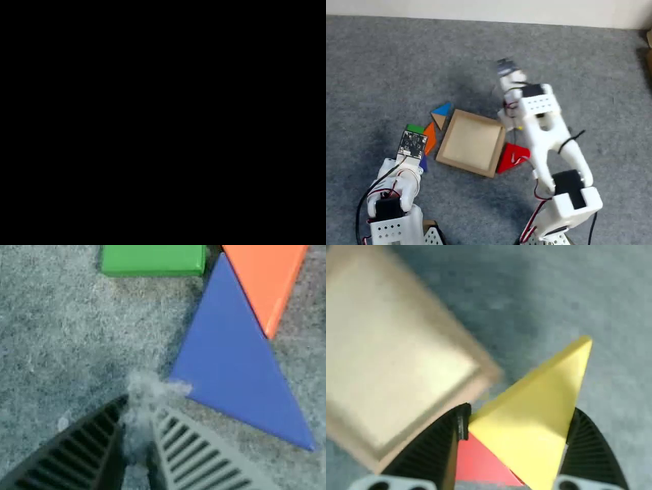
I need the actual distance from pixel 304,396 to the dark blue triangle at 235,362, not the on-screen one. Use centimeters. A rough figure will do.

2

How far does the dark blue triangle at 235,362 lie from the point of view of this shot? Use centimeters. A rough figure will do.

14

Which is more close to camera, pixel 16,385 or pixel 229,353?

pixel 229,353

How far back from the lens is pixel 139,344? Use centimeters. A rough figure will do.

16

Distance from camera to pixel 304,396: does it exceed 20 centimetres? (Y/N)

N

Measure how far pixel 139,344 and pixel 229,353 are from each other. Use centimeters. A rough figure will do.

3

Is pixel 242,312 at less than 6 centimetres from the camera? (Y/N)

N

